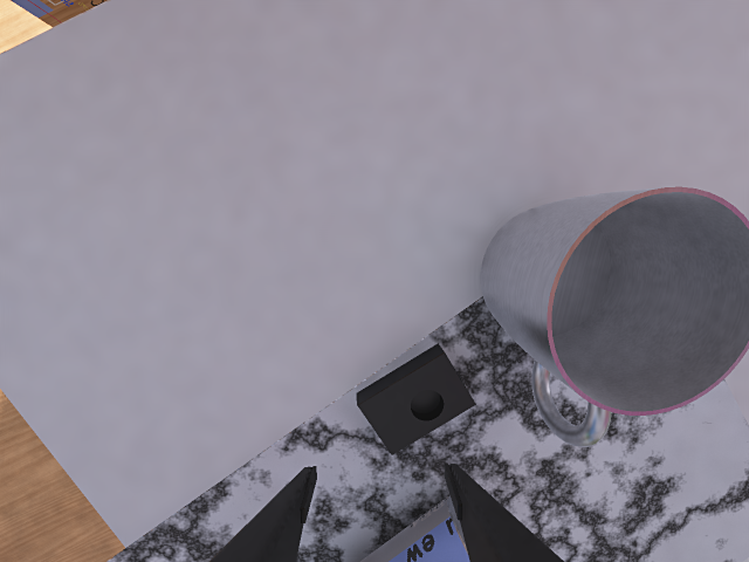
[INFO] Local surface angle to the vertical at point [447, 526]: 4°
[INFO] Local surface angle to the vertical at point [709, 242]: 1°
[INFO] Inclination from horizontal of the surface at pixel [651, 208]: 88°
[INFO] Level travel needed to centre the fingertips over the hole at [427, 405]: 53 millimetres
